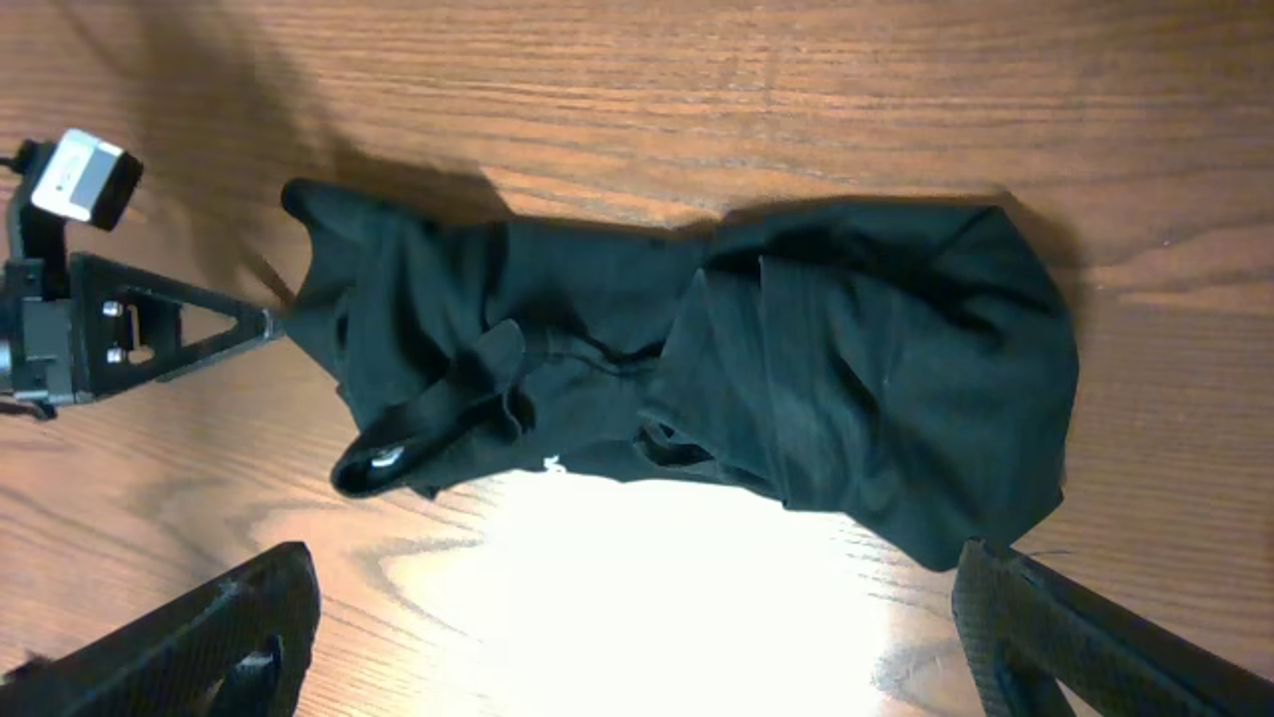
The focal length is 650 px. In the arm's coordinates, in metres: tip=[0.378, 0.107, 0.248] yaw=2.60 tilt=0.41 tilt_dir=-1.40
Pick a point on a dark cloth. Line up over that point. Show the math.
Dark cloth: at (817, 359)
Where the gripper would land: (760, 378)
Gap right in the picture ≈ 0.024 m
Gap up in the picture ≈ 0.011 m
Picture right, in the arm's axes = (cos(yaw), sin(yaw)) = (cos(2.60), sin(2.60)) = (-0.857, 0.516)
Picture up, in the arm's axes = (-sin(yaw), cos(yaw)) = (-0.516, -0.857)
Move = gap right · picture right + gap up · picture up = 0.024 · (-0.857, 0.516) + 0.011 · (-0.516, -0.857) = (-0.026, 0.003) m
New position = tip + move = (0.378, 0.107) + (-0.026, 0.003) = (0.352, 0.110) m
Length of the move = √((-0.026)² + 0.003²) = 0.026 m
Lined up before the move (within 0.02 m)? 0.026 ≥ 0.02, so no
